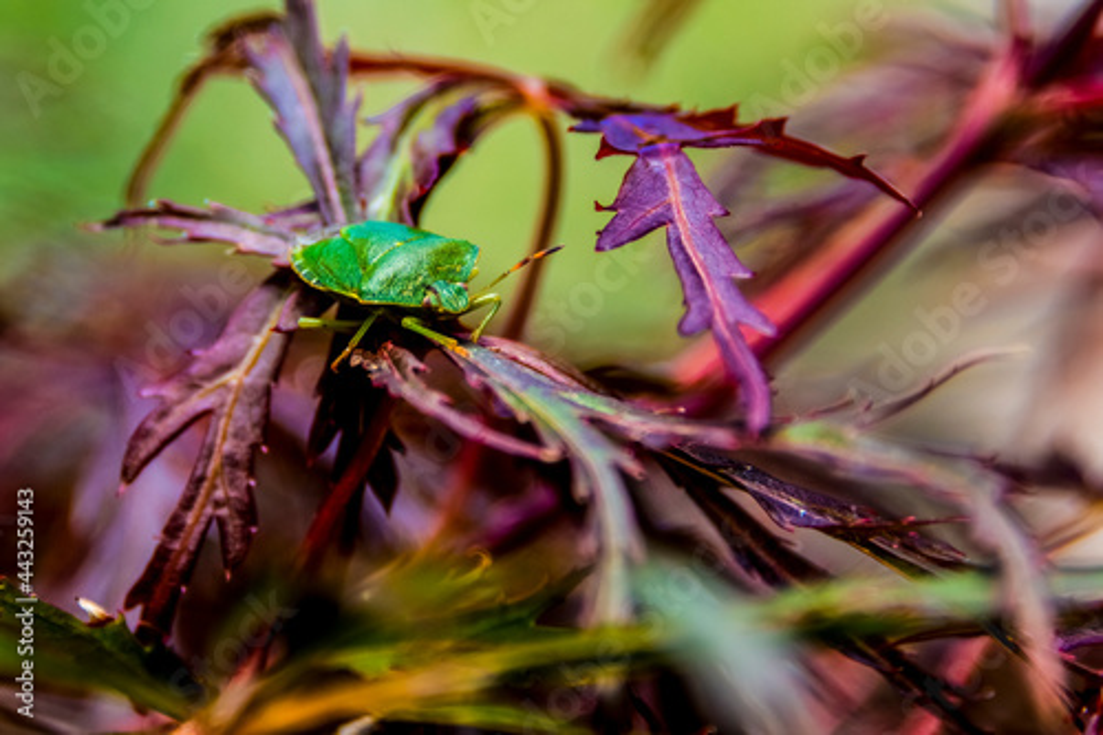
distance camera the insect shell
Give it in cm. Use a full sentence.
The distance from the camera to the insect shell is 8.6 centimeters.
In this image, is the purple leaf at (726, 137) over 20 centimeters away from the camera? Yes or no?
no
Find the distance between the thin branch at (541, 228) and the camera. Give it in cm. Use a full sentence.
The thin branch at (541, 228) has a depth from the camera of 11.9 centimeters.
The insect shell at (391, 268) and the point at (1033, 107): distance in cm? Use a full sentence.
Going straight from the insect shell at (391, 268) to the point at (1033, 107) covers 6.9 centimeters.
Estimate the real-world distance between the purple leaf at (726, 137) and the thin branch at (541, 228). Give it in cm. Use a full sentence.
Going straight from the purple leaf at (726, 137) to the thin branch at (541, 228) covers 3.2 centimeters.
how far the leaf at (223, 444) from the point at (332, 411)
Give it in cm. Use a full sentence.
The leaf at (223, 444) and the point at (332, 411) sit about 0.7 centimeters from each other.
Range to the point at (1033, 107) in cm? Use a full sentence.
The distance between the lens and the point at (1033, 107) is 12.6 centimeters.
Estimate how far from the lens the leaf at (223, 444) is. Give it in cm. Use a full sentence.
In camera coordinates, the leaf at (223, 444) has a depth of 8.6 centimeters.
